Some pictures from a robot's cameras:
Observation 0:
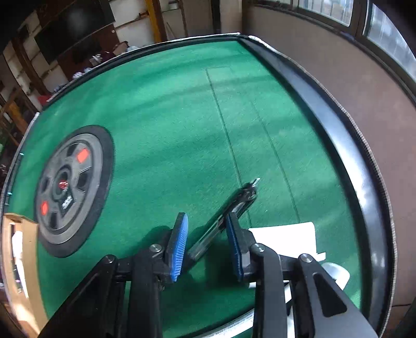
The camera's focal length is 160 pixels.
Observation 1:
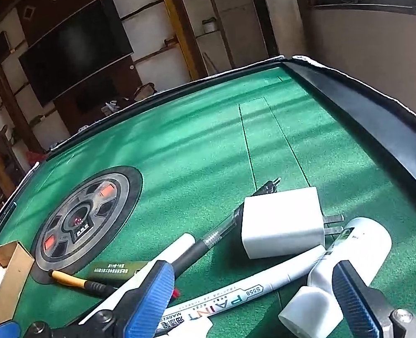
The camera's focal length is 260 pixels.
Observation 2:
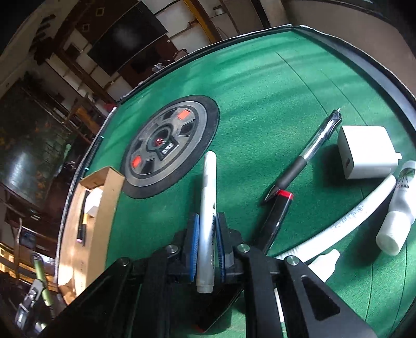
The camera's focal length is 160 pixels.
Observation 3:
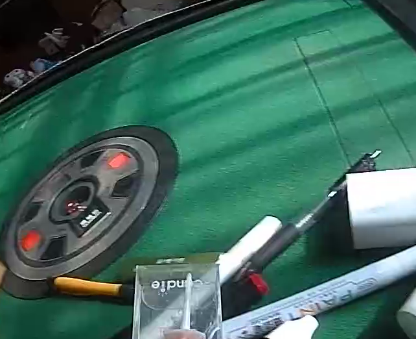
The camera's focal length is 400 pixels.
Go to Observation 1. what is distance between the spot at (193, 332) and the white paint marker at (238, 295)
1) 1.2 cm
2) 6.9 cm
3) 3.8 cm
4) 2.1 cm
3
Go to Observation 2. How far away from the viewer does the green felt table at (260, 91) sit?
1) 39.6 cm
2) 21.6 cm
2
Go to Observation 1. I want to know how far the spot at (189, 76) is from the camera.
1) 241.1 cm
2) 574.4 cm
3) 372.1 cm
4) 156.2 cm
1
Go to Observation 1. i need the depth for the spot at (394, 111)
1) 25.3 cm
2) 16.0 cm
1
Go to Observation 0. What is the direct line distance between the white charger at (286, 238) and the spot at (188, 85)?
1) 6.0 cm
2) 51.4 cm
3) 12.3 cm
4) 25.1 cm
4
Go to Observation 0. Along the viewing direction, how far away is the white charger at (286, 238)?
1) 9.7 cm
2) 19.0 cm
1
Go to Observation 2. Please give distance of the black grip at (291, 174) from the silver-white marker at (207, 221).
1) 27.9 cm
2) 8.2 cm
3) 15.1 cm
2
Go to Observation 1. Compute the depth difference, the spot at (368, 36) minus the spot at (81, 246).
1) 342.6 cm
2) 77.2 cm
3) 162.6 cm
2
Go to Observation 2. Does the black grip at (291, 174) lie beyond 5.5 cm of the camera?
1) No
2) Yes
2
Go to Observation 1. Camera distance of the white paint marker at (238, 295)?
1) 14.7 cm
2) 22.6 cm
1
